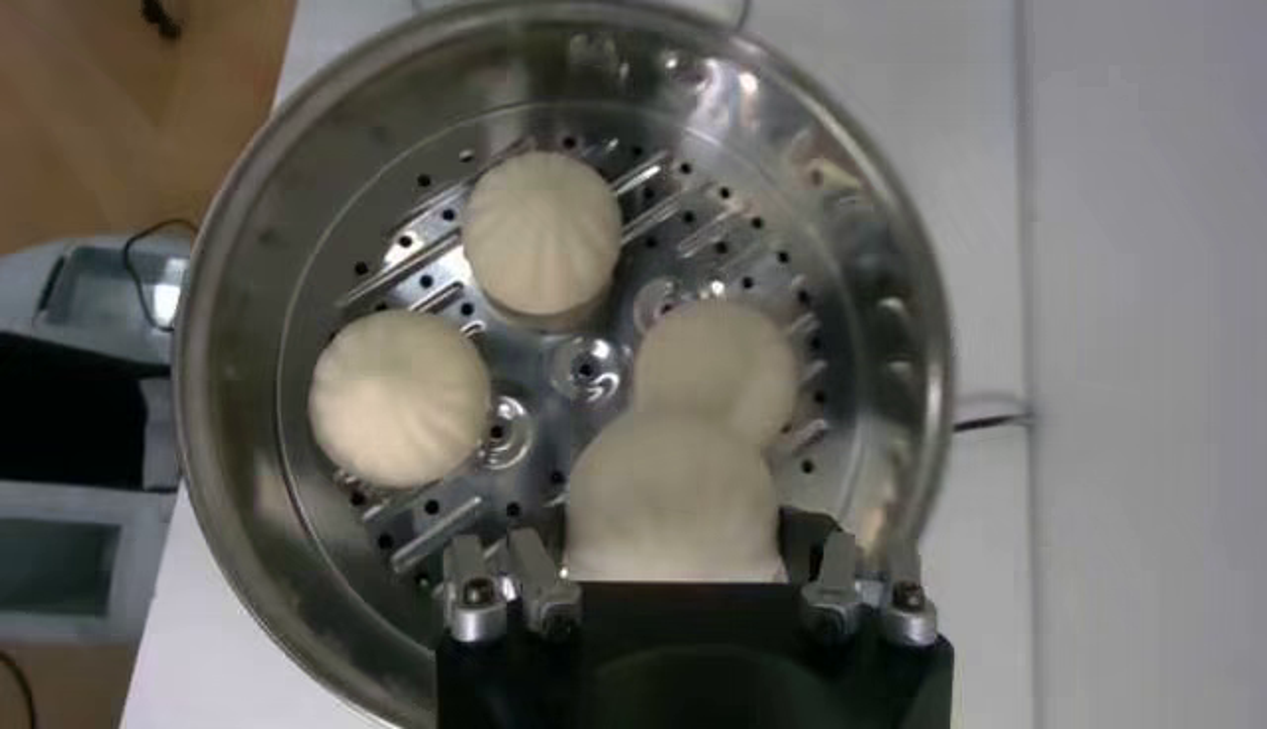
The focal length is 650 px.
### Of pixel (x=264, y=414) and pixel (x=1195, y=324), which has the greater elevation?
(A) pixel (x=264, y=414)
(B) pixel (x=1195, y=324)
A

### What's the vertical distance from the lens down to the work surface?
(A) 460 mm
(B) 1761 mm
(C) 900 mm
A

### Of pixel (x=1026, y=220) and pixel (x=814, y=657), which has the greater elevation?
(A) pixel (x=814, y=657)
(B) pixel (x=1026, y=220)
A

